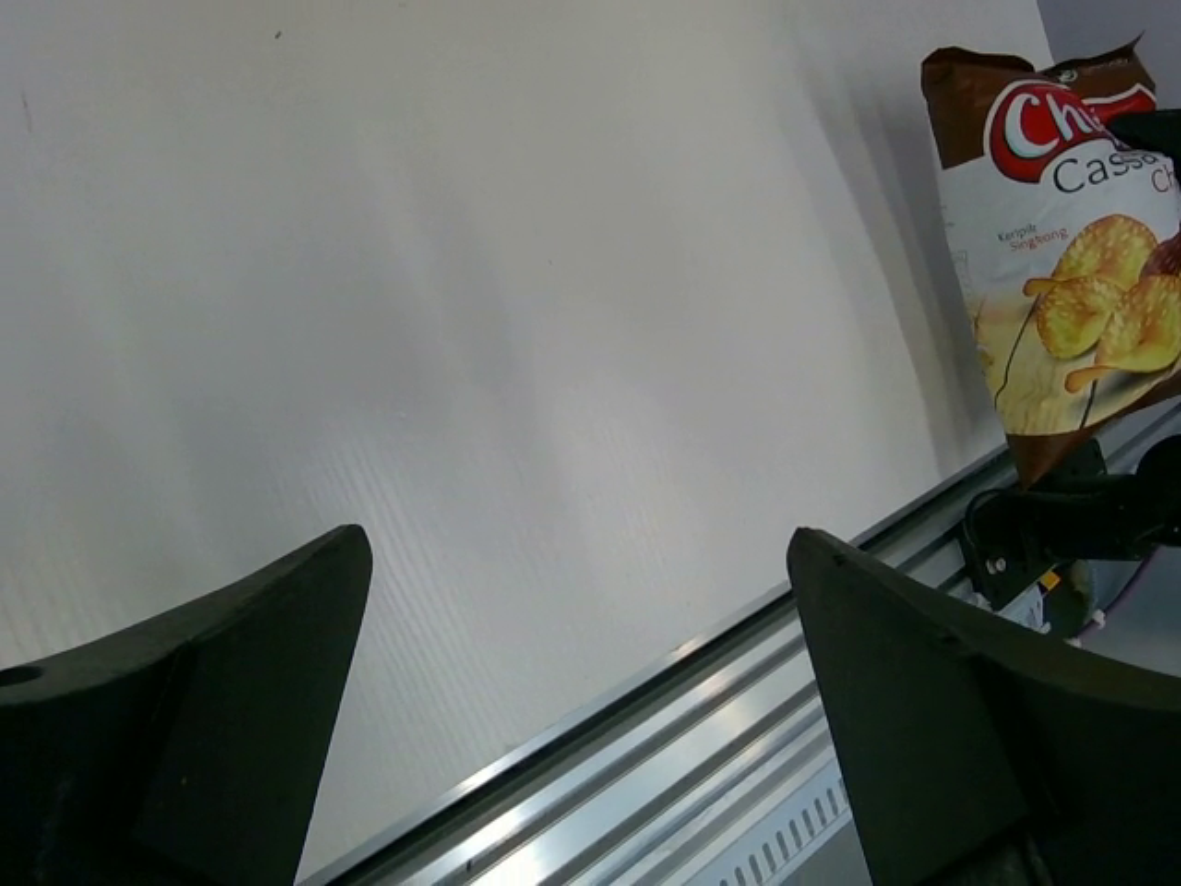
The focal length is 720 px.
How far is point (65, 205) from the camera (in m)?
0.27
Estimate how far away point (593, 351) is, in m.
0.38
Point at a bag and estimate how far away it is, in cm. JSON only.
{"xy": [1060, 216], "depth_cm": 42.3}
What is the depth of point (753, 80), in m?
0.46
